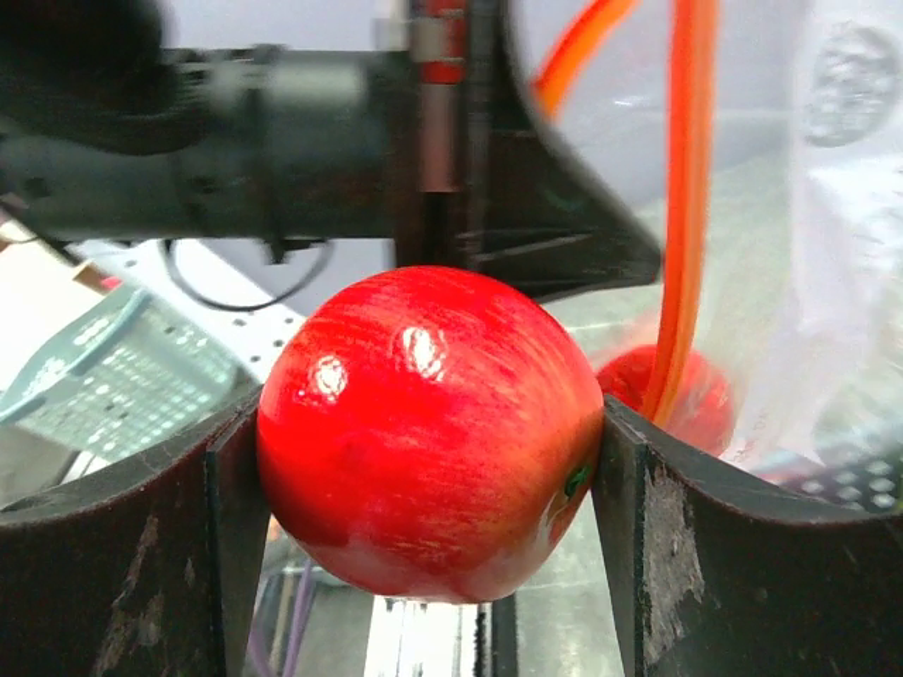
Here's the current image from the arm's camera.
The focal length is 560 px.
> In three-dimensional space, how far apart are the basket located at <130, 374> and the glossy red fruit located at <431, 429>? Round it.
71 centimetres.
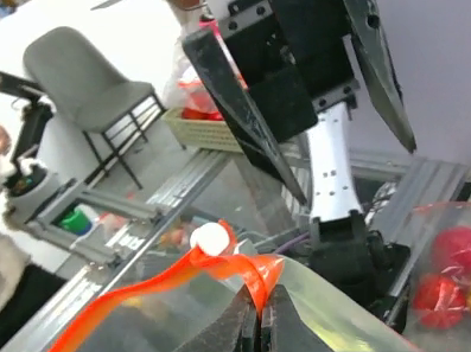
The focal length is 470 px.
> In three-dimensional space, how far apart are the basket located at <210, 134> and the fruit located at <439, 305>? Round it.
64 centimetres.
